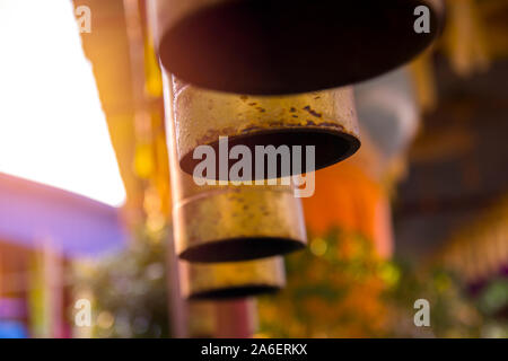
<question>Could you tell me how long the bell rim at 280,134 is in the real world (millimetres)? Leave out the unit.</question>
<answer>181</answer>
<question>Compute the depth of the weathered metal bell at 230,216 in camera coordinates. Give it in millimetres. Leave out the unit.</question>
<answer>1251</answer>
